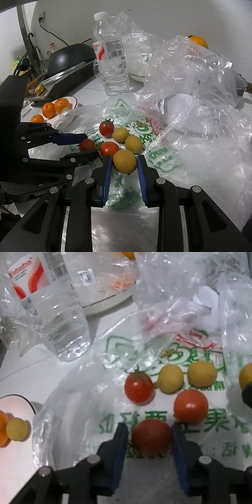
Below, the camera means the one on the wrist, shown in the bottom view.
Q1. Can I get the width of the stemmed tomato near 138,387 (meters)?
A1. The stemmed tomato near 138,387: about 0.025 m.

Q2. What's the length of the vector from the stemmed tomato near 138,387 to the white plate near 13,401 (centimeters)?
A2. It comes to 14.9 cm.

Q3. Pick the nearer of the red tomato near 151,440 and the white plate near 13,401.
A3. the red tomato

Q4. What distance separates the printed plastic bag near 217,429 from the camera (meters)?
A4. Approximately 0.125 m.

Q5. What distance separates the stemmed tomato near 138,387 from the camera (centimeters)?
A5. Approximately 13.5 cm.

